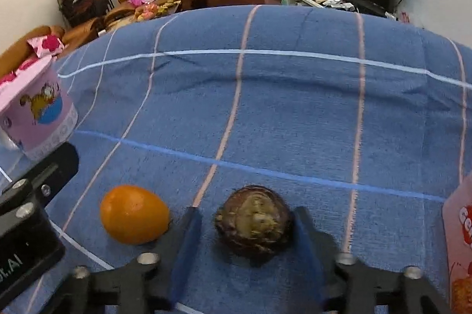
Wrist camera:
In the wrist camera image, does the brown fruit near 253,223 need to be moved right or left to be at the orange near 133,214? left
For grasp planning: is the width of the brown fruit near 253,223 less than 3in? yep
